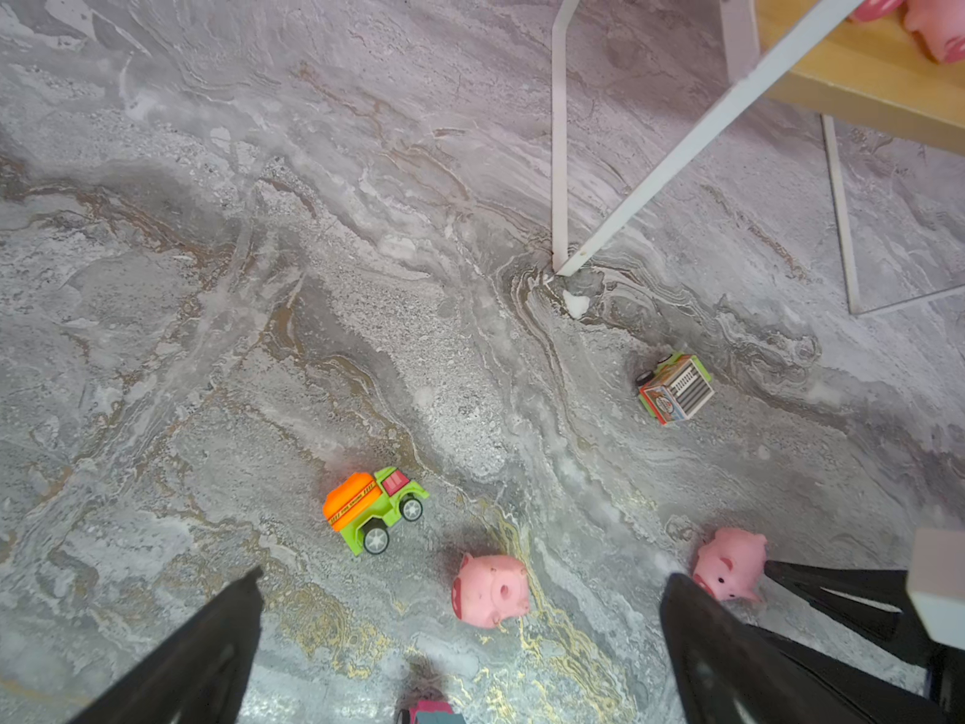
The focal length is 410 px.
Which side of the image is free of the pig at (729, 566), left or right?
left
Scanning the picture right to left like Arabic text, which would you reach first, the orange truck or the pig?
the pig
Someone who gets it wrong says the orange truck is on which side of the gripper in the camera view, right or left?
right
